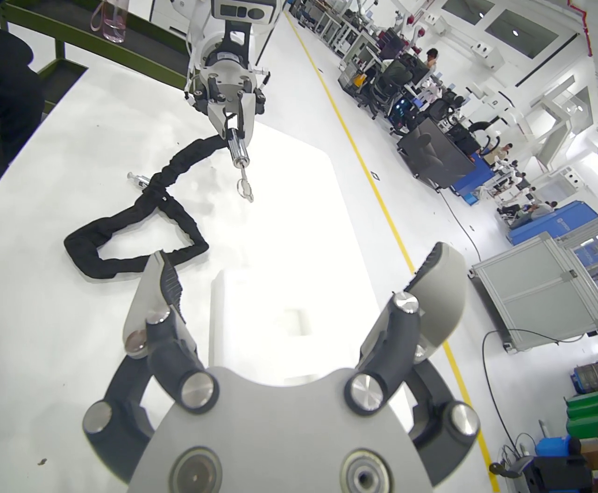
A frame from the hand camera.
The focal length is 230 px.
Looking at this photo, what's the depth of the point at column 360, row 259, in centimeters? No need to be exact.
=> ~50 cm
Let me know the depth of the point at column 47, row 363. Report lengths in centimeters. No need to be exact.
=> ~19 cm
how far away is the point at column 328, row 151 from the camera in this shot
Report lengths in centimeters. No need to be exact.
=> ~241 cm
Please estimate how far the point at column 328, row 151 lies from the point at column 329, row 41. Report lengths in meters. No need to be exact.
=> ~4.25 m
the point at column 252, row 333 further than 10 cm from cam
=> yes
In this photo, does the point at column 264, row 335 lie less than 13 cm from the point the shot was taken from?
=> no
